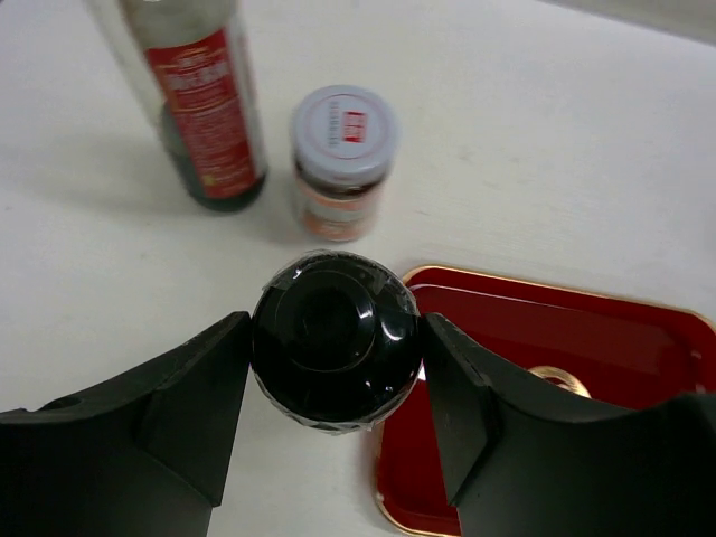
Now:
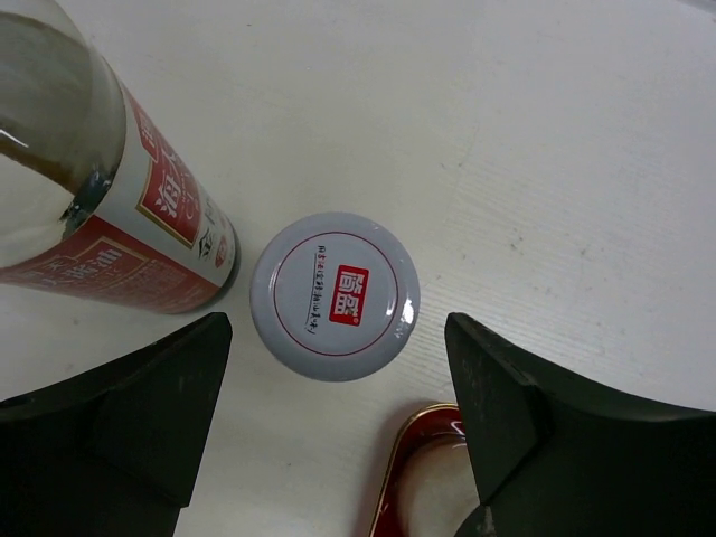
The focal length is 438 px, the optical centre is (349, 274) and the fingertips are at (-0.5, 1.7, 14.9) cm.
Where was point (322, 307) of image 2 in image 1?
[338, 133]
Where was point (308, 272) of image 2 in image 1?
[326, 115]
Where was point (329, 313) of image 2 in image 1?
[343, 137]
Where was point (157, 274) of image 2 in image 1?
[231, 117]
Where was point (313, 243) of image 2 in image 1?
[330, 100]
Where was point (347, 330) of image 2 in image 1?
[355, 145]
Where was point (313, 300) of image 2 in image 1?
[331, 130]
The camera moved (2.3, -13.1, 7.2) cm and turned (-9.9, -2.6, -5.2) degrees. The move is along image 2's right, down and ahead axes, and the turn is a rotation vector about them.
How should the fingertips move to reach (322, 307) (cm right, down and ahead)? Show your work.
Match in image 1: (338, 133)
Lens distortion: small
Corrected for the turn = (338, 133) rotated by (9.9, 2.6, 5.2) degrees = (375, 44)
Disparity in y = 44 - 307 = -263 px
Pixels from centre = 44 - 274 = -230 px
Depth = (focal length · move down - pixels from centre · move ahead) / disparity = (438 · (-13.1) - (-230) · 7.2) / (-263) = (-5737.8 - (-1656)) / (-263) = -4081.8 / (-263) = 15.5 cm
Right of the camera = (x - centre x) · depth / focal length = (322 - 349) · 15.5 / 438 = -1.0 cm
Down from the camera = (y - centre y) · depth / focal length = (307 - 274) · 15.5 / 438 = 1.2 cm
Offset = (right, down, depth) - fingertips = (-1.0, 1.2, 15.5) - (-0.5, 1.7, 14.9) = (-0.5, -0.5, 0.6) cm
Between the fingers? maybe
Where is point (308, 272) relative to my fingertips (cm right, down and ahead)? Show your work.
Match in image 1: (326, 115)
Lens distortion: small
Corrected for the turn = (326, 115) rotated by (9.9, 2.6, 5.2) degrees = (364, 22)
Disparity in y = 22 - 272 = -250 px
Pixels from centre = 22 - 274 = -252 px
Depth = (focal length · move down - pixels from centre · move ahead) / disparity = (438 · (-13.1) - (-252) · 7.2) / (-250) = (-5737.8 - (-1814.4)) / (-250) = -3923.4 / (-250) = 15.7 cm
Right of the camera = (x - centre x) · depth / focal length = (308 - 349) · 15.7 / 438 = -1.5 cm
Down from the camera = (y - centre y) · depth / focal length = (272 - 274) · 15.7 / 438 = -0.1 cm
Offset = (right, down, depth) - fingertips = (-1.5, -0.1, 15.7) - (-0.5, 1.7, 14.9) = (-1.0, -1.8, 0.8) cm
Between the fingers? no
